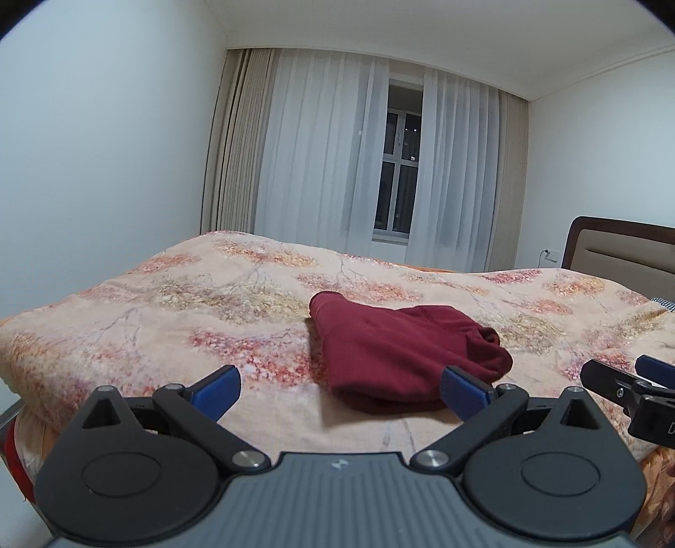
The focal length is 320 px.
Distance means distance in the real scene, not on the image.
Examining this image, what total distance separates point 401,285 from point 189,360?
61.0 centimetres

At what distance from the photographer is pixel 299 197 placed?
278.6 cm

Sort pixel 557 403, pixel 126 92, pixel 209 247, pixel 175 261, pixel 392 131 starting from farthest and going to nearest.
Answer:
1. pixel 392 131
2. pixel 126 92
3. pixel 209 247
4. pixel 175 261
5. pixel 557 403

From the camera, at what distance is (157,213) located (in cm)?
191.7

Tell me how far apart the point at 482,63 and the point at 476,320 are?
2.972 metres

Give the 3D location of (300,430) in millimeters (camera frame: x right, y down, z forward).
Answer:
(-35, 119, 250)

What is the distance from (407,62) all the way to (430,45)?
1.277 feet

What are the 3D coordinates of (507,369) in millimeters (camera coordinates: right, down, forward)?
(178, 82, 294)

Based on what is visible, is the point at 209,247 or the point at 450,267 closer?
the point at 209,247

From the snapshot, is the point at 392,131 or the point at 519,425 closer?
the point at 519,425

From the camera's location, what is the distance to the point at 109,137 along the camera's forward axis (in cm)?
118.9

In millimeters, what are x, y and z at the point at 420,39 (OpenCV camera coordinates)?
(724, -2288, 2076)

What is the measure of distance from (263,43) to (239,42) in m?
0.247

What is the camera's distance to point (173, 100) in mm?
1712

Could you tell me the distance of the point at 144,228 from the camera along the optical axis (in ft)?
5.825

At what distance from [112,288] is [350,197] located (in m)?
2.540

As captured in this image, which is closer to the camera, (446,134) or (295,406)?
(295,406)

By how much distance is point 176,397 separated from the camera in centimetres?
8.4

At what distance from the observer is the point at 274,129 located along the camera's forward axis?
2.612m

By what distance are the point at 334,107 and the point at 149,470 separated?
3089 millimetres

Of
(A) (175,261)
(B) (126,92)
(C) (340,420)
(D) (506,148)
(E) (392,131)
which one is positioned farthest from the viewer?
(E) (392,131)

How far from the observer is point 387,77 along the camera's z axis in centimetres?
250.3

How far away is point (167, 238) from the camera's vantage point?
2.123m
